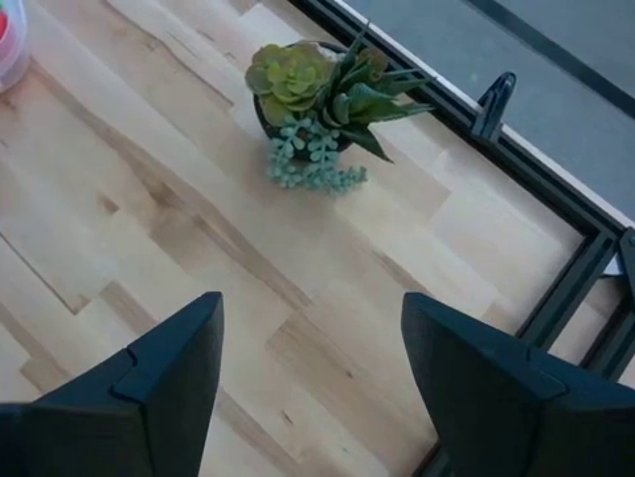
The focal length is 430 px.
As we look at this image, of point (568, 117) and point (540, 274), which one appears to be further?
point (568, 117)

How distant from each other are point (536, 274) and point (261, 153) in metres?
0.27

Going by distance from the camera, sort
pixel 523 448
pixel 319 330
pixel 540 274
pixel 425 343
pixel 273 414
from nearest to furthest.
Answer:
pixel 523 448
pixel 425 343
pixel 273 414
pixel 319 330
pixel 540 274

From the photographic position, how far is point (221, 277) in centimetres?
36.1

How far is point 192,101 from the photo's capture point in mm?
403

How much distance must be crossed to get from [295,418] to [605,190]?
5.092 feet

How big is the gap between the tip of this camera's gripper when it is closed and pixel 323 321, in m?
0.26

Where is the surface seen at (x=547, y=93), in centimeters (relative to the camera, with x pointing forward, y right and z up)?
(159.1, 81.3, 51.6)

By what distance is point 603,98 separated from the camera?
5.291ft

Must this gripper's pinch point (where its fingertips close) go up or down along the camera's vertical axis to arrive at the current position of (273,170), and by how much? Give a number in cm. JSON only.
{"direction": "up", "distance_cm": 7.6}

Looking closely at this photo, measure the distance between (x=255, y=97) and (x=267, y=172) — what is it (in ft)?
0.23

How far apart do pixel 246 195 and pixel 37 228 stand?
182 millimetres

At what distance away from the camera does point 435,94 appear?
16.46 inches

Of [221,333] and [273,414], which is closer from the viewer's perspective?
[221,333]

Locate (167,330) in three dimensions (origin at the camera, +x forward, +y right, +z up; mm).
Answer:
(80, -29, -17)

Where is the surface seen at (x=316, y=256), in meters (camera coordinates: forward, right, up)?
(0.377, -0.001, -0.016)

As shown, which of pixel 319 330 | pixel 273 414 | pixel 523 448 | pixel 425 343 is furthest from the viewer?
pixel 319 330

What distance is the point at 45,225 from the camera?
353mm

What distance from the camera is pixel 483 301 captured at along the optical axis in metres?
0.39

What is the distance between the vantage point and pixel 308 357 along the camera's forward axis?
353mm

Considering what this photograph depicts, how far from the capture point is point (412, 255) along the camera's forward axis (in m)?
0.39

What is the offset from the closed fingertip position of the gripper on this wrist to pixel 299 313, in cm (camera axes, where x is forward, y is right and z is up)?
(25.2, -1.7, -4.4)

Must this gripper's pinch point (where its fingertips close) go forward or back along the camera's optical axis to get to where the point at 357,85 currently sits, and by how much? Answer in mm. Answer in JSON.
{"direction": "forward", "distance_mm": 196}

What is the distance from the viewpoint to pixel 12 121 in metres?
0.38

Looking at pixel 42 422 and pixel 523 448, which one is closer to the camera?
pixel 42 422

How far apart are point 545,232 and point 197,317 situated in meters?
0.40

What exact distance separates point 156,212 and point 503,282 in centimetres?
31.1
